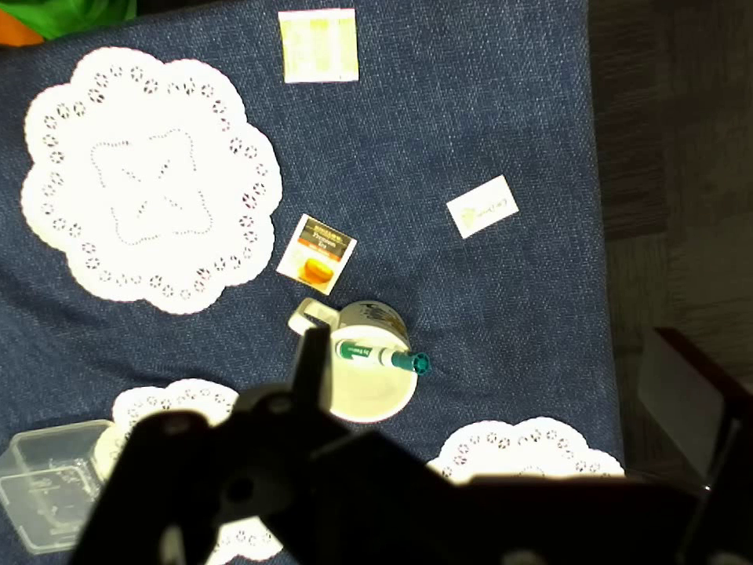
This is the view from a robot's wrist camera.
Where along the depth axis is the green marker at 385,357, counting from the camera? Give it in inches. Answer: 20.0 in
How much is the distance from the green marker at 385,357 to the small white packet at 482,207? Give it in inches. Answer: 6.7 in
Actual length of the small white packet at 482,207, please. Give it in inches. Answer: 2.3 in
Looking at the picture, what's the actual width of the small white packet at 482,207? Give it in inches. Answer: 1.5 in
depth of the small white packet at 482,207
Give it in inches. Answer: 21.5 in
